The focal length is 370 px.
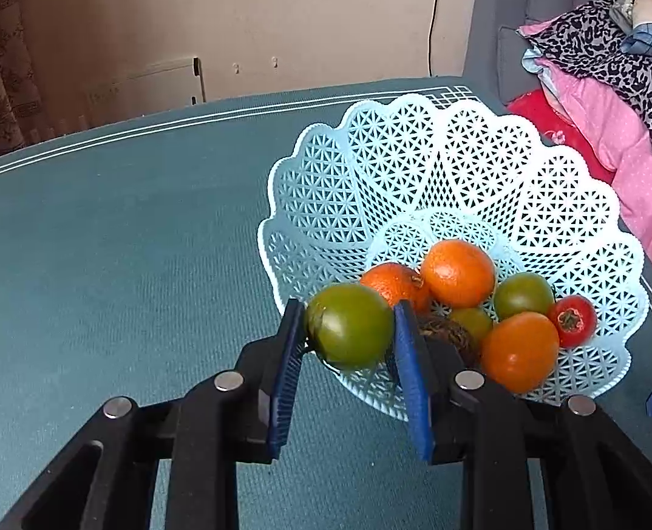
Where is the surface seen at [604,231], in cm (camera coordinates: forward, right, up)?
(18.7, 17.5, 1.6)

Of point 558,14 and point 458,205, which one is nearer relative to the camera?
point 458,205

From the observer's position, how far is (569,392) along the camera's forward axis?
13.8cm

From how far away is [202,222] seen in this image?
25.2cm

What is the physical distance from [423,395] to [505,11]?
1.64m

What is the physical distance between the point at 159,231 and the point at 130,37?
1.12 meters

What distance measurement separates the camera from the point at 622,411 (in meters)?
0.16

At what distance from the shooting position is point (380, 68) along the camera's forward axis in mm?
1343

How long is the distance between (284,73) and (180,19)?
1.452 ft

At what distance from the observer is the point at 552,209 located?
22.1cm

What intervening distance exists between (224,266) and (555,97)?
1392 millimetres

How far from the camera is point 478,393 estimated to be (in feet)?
0.24

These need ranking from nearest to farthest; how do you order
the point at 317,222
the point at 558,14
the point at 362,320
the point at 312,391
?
1. the point at 362,320
2. the point at 312,391
3. the point at 317,222
4. the point at 558,14

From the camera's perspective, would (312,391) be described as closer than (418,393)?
No

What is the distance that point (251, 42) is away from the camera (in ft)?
3.63

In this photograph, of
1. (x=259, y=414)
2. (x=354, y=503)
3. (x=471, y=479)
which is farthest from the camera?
(x=354, y=503)

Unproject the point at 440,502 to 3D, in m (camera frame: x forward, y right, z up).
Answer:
(0.146, 0.052, -0.116)

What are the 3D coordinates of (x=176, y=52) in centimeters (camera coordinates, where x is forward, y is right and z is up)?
(103.8, -52.0, 69.8)

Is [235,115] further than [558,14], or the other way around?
[558,14]

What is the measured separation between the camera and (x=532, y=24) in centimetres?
113.2

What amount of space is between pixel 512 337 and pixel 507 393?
0.290 ft

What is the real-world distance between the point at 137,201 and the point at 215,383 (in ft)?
0.76

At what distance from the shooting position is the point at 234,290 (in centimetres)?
21.9
